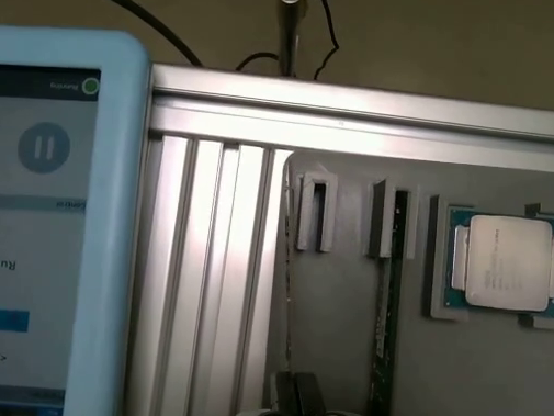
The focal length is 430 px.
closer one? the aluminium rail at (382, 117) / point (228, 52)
aluminium rail at (382, 117)

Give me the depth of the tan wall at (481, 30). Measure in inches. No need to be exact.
44

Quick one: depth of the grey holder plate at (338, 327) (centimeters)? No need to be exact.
21

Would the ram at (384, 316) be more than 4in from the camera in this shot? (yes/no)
Yes

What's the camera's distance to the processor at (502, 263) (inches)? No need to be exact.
8

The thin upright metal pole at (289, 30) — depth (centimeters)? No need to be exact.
46

